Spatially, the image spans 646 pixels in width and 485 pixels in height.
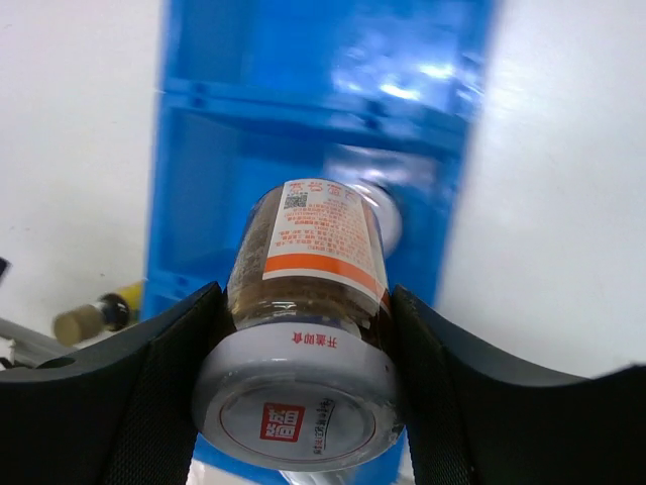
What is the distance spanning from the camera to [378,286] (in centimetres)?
12.3

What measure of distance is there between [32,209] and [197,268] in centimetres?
32.0

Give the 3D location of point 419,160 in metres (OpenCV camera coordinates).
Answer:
(0.088, -0.081, 0.361)

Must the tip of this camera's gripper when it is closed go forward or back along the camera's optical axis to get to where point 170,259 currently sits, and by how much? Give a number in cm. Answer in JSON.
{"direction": "forward", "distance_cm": 19.4}

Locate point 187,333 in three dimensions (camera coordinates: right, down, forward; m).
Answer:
(-0.037, 0.023, 0.107)

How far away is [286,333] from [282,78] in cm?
34.9

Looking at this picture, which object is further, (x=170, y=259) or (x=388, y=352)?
(x=170, y=259)

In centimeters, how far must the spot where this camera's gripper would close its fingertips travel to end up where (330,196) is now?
3.7

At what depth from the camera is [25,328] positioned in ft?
1.794

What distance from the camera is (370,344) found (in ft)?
0.333

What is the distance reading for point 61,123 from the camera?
0.477 m

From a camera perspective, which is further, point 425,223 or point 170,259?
point 425,223

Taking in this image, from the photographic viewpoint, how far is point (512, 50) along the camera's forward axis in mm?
329

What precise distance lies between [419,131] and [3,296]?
608mm

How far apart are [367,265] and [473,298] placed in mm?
274

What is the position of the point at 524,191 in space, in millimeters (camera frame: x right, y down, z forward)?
(175, -50, 342)

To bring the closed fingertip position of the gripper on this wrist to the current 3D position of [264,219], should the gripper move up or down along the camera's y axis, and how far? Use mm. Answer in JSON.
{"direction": "up", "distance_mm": 27}

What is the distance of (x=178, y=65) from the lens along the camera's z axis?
30.5cm

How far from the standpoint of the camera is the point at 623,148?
0.316 meters

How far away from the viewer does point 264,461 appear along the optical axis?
114 millimetres

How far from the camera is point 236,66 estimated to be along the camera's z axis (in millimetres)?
380

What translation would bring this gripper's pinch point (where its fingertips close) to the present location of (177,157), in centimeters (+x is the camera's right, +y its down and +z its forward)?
(-11.5, -9.3, 17.8)

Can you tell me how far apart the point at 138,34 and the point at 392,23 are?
277mm

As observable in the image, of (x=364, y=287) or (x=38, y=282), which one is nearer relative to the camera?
(x=364, y=287)

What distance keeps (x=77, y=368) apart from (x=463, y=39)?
0.370 m

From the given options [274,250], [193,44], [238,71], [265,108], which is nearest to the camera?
[274,250]

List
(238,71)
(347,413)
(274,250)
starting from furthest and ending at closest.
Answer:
1. (238,71)
2. (274,250)
3. (347,413)
